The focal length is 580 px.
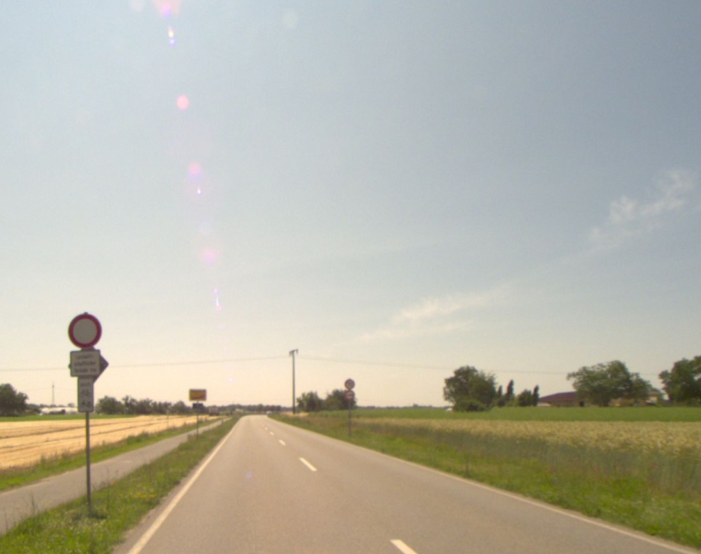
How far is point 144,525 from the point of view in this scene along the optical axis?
25.3 feet

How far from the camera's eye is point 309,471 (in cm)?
1476

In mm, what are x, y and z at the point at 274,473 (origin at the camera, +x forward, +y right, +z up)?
(14301, -1972, -4940)

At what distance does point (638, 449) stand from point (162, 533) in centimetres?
970

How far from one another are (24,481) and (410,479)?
11093 mm

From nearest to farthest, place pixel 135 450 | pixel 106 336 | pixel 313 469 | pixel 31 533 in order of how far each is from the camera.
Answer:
pixel 31 533
pixel 106 336
pixel 313 469
pixel 135 450

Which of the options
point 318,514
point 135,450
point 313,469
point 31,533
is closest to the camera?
point 31,533

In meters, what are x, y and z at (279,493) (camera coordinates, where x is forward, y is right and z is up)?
(10.82, -1.39, -4.15)

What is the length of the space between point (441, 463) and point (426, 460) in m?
0.84

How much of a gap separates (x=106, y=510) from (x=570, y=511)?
7346 millimetres

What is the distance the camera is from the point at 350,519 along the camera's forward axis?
8383mm

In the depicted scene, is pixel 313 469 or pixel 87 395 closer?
pixel 87 395

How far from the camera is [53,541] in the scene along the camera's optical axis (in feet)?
20.7

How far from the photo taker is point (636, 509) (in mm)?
9503

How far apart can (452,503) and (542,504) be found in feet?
4.89

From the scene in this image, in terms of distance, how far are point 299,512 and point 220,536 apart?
2.16 meters

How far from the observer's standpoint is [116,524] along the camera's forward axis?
733cm

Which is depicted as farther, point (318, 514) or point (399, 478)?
point (399, 478)

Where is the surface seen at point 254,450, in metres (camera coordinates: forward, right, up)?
(22.67, -3.91, -6.86)

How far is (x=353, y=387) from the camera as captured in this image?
3324 centimetres

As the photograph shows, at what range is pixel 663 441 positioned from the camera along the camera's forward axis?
45.1ft

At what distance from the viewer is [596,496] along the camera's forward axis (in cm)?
1104

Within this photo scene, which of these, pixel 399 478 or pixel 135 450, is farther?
pixel 135 450
